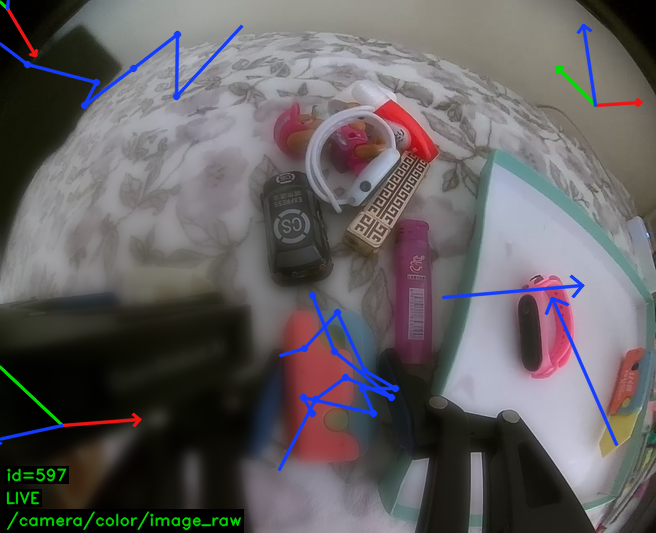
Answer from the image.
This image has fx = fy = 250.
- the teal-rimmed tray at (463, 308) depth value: 10.9 cm.
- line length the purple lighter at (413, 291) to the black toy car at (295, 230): 6.7 cm.
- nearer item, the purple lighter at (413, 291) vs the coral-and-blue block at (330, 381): The coral-and-blue block.
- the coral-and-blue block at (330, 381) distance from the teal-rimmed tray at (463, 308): 7.0 cm.
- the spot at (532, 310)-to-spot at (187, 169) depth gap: 5.4 cm.
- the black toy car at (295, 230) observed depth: 11.7 cm.
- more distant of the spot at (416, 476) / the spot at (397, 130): The spot at (397, 130).
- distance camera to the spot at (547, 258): 14.0 cm.
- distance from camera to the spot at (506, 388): 11.6 cm.
